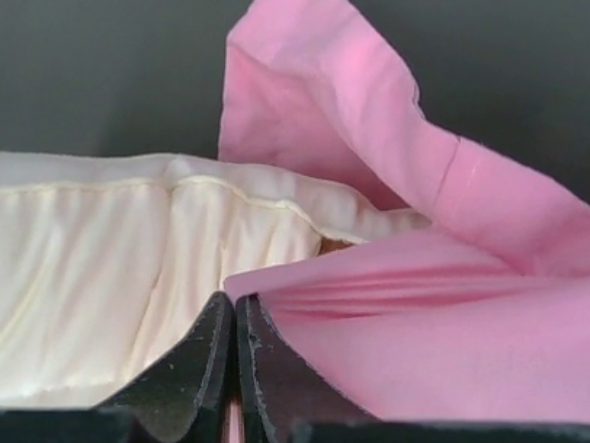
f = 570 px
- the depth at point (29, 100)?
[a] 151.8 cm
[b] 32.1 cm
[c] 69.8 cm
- b
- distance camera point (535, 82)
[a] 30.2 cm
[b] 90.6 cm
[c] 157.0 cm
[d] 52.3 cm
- a
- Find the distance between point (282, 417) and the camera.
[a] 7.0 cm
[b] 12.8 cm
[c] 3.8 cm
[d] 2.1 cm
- a
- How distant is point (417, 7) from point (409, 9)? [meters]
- 0.005 m
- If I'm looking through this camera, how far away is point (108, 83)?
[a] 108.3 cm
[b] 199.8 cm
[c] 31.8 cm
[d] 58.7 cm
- c
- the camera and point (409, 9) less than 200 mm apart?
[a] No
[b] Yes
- a
